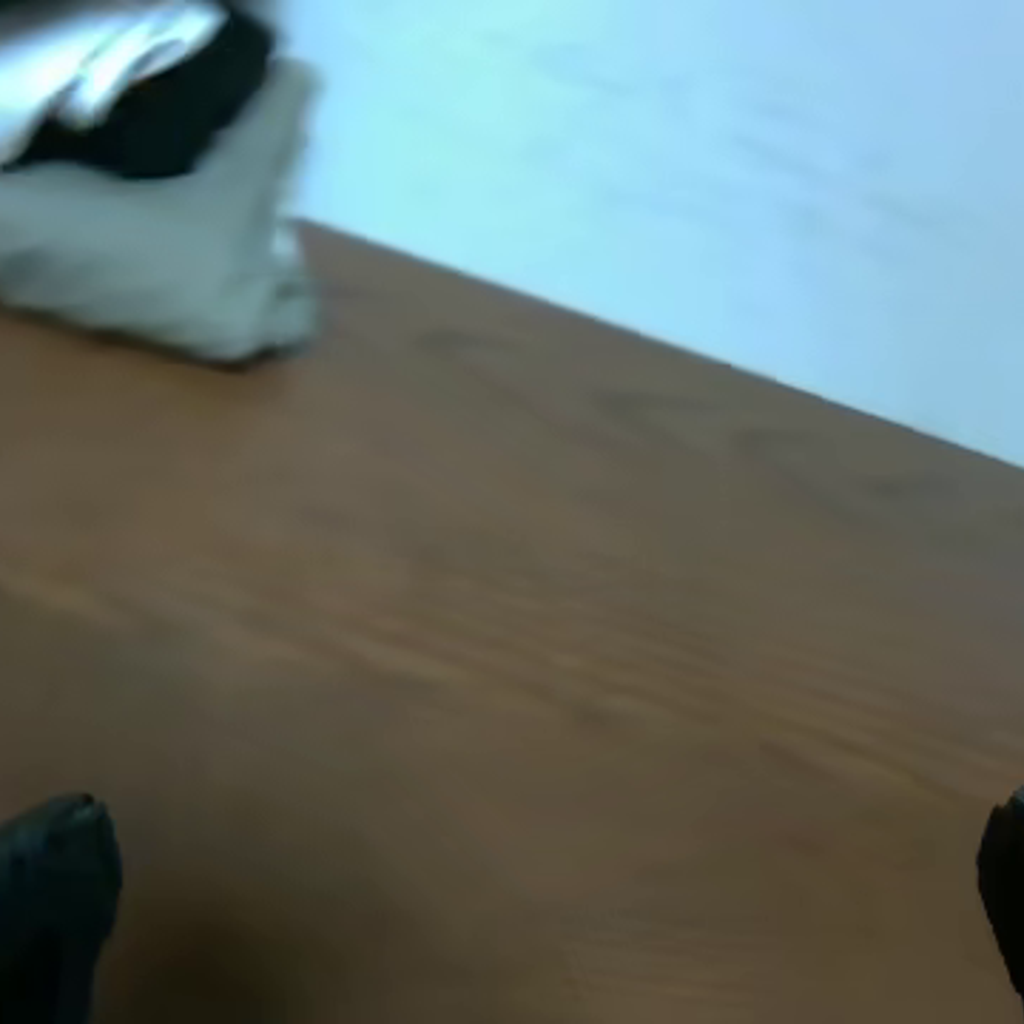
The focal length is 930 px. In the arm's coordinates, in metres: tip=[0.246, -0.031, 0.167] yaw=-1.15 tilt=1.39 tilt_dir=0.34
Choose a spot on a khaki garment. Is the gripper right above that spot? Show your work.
Khaki garment: pixel (66, 231)
Going straight down, the gripper lands: below the picture
Gap right in the picture ≈ -0.163 m
Gap up in the picture ≈ 0.315 m
Picture right, in the arm's axes = (cos(yaw), sin(yaw)) = (cos(-1.15), sin(-1.15)) = (0.408, -0.913)
Picture up, in the arm's axes = (-sin(yaw), cos(yaw)) = (0.913, 0.408)
Move = gap right × picture right + gap up × picture up = -0.163 × (0.408, -0.913) + 0.315 × (0.913, 0.408) = (0.221, 0.277) m
Target = tip + move = (0.246, -0.031) + (0.221, 0.277) = (0.467, 0.246) m
Distance to move = √(0.221² + 0.277²) = 0.354 m
Lined up (within 0.02 m)? 0.354 ≥ 0.02, so no
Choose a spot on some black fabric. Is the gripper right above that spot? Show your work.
Black fabric: pixel (174, 103)
Going straight down, the gripper lands: below the picture
Gap right in the picture ≈ -0.146 m
Gap up in the picture ≈ 0.376 m
Picture right, in the arm's axes = (cos(yaw), sin(yaw)) = (cos(-1.15), sin(-1.15)) = (0.408, -0.913)
Picture up, in the arm's axes = (-sin(yaw), cos(yaw)) = (0.913, 0.408)
Move = gap right × picture right + gap up × picture up = -0.146 × (0.408, -0.913) + 0.376 × (0.913, 0.408) = (0.284, 0.287) m
Target = tip + move = (0.246, -0.031) + (0.284, 0.287) = (0.530, 0.256) m
Distance to move = √(0.284² + 0.287²) = 0.404 m
Lined up (within 0.02 m)? 0.404 ≥ 0.02, so no
